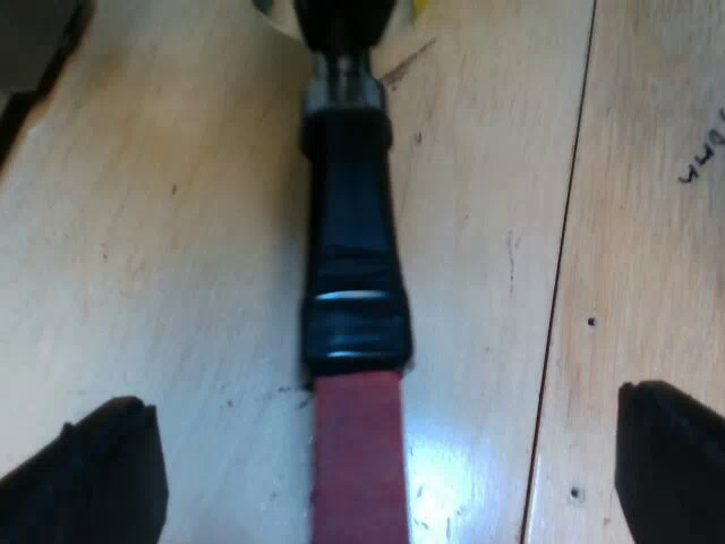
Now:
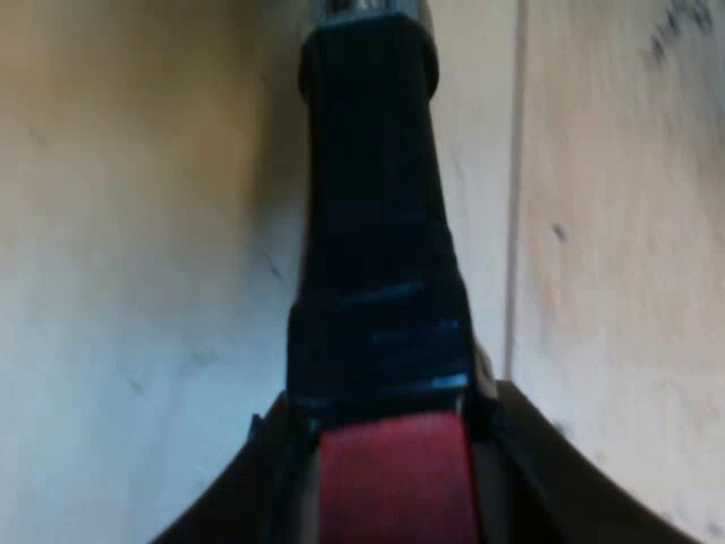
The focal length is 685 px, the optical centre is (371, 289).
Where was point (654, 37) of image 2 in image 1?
[691, 166]
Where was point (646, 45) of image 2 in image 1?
[684, 173]
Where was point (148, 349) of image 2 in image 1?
[238, 377]
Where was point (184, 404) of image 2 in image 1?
[262, 426]
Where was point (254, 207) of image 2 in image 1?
hidden
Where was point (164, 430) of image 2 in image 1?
[244, 445]
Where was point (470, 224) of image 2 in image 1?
[516, 307]
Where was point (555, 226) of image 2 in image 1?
[589, 317]
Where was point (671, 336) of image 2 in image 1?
hidden
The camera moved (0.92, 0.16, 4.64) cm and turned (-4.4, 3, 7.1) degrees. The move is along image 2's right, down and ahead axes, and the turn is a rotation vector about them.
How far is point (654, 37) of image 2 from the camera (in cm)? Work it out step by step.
Same point in image 1: (691, 166)
Lens distortion: small
Without the rotation = (691, 166) rotated by (4.4, -3, -7.1) degrees = (633, 78)
Disparity in y = 78 - 37 = 41 px
Pixels from centre = 78 - 289 = -211 px
Depth = (focal length * move down - pixels from centre * move ahead) / disparity = (685 * 0.16 - (-211) * 4.64) / 41 = (109.6 - (-979.04)) / 41 = 1088.64 / 41 = 26.6 cm
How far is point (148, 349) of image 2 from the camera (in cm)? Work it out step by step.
Same point in image 1: (238, 377)
Lens distortion: small
Without the rotation = (238, 377) rotated by (4.4, -3, -7.1) degrees = (210, 343)
Disparity in x = 210 - 148 = 62 px
Pixels from centre = 210 - 371 = -161 px
Depth = (focal length * move right - pixels from centre * move ahead) / disparity = (685 * 0.92 - (-161) * 4.64) / 62 = (630.2 - (-747.04)) / 62 = 1377.24 / 62 = 22.2 cm
